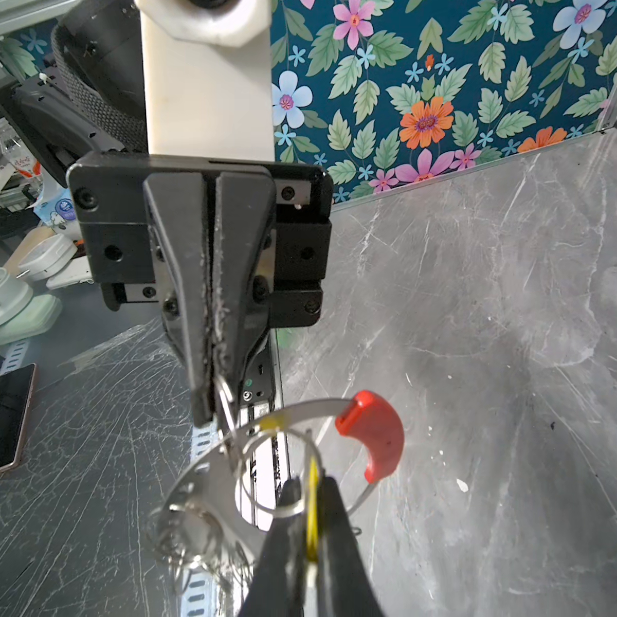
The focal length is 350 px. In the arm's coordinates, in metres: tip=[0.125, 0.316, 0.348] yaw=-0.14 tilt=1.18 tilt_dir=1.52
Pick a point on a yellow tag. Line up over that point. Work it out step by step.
Yellow tag: at (312, 513)
Where the gripper would land: (372, 579)
Error right in the picture ≈ 0.005 m (measured parallel to the ground, though from here the point appears left of the landing spot)
Error up in the picture ≈ -0.007 m (measured parallel to the ground, though from here the point appears above the landing spot)
Picture right, in the arm's axes = (cos(yaw), sin(yaw)) = (cos(-0.14), sin(-0.14)) = (0.990, -0.140)
Picture up, in the arm's axes = (-sin(yaw), cos(yaw)) = (0.140, 0.990)
Move = error right × picture right + error up × picture up = 0.005 × (0.990, -0.140) + (-0.007) × (0.140, 0.990) = (0.004, -0.008) m
Target = tip + move = (0.125, 0.316) + (0.004, -0.008) = (0.129, 0.308) m
Length of the move = √(0.004² + (-0.008)²) = 0.009 m
Lined up before moving (within 0.02 m)? 0.009 < 0.02, so yes
